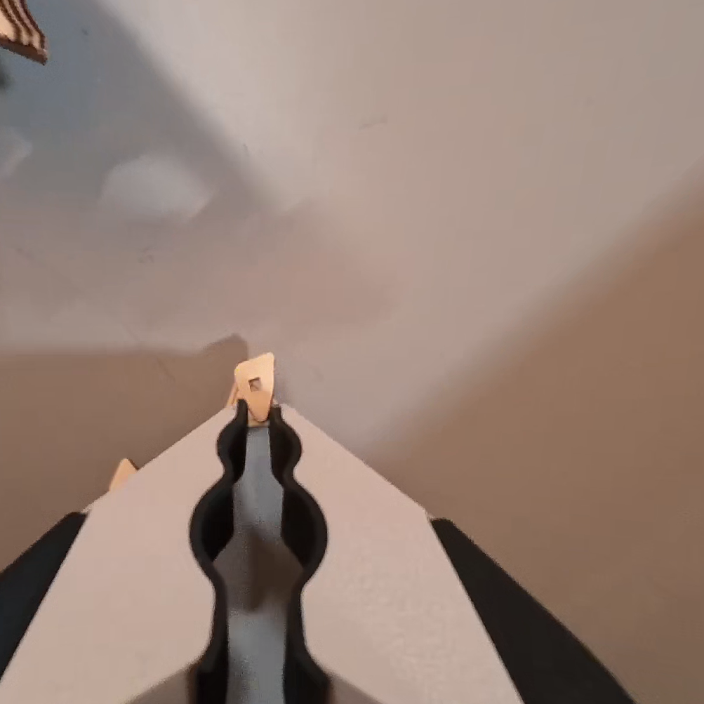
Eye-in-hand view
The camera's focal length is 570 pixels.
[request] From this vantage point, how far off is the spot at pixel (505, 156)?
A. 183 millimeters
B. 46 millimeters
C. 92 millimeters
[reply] A
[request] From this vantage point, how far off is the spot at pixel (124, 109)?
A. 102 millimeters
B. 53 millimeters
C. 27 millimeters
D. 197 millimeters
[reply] D
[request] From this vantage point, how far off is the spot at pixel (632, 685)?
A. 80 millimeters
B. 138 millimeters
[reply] B
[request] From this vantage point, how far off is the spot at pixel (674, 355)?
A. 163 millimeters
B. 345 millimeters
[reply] A
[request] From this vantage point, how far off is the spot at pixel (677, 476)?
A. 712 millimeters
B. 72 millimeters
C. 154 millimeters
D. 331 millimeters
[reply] C
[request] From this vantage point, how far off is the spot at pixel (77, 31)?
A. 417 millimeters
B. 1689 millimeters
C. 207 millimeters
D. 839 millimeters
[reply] C
